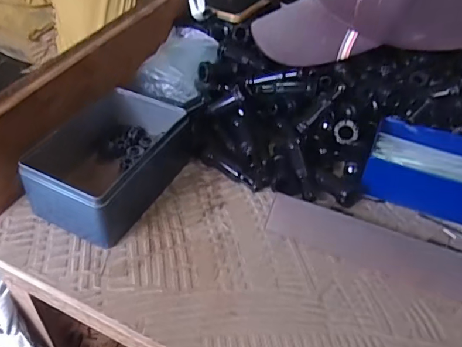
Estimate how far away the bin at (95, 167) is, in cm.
44.5
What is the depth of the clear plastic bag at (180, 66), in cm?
56.7
